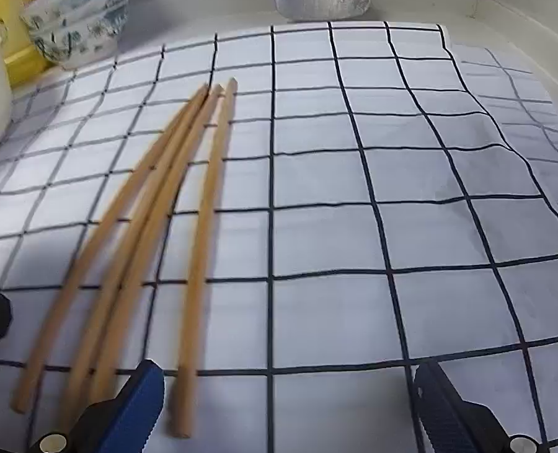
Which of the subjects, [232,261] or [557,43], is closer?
[232,261]

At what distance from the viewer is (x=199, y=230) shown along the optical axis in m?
0.167

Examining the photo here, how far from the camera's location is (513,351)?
116 mm

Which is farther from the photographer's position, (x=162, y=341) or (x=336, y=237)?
(x=336, y=237)

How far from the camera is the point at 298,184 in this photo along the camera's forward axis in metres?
0.185

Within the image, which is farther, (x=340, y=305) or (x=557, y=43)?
(x=557, y=43)

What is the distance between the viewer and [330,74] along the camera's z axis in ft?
0.865

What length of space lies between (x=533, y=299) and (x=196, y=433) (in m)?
0.139

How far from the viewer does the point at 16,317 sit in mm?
143

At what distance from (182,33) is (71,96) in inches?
6.10

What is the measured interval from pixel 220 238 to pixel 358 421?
3.72 inches

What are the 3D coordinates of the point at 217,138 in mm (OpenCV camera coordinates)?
(-35, -51, 215)

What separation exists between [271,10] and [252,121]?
0.884 ft

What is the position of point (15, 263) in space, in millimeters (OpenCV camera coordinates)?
(-140, 15, 167)

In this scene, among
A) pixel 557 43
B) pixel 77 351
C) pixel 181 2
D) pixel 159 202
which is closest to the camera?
pixel 77 351

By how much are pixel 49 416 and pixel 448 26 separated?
0.491 metres

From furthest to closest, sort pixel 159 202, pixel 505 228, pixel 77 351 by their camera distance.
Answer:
pixel 159 202
pixel 505 228
pixel 77 351

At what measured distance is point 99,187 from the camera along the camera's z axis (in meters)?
0.199

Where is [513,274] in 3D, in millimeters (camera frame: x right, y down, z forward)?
(98, 18, 138)

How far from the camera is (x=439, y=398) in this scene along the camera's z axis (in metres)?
0.087

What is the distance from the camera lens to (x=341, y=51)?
27.7 cm

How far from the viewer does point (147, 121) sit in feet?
0.795

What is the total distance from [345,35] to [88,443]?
1.025ft
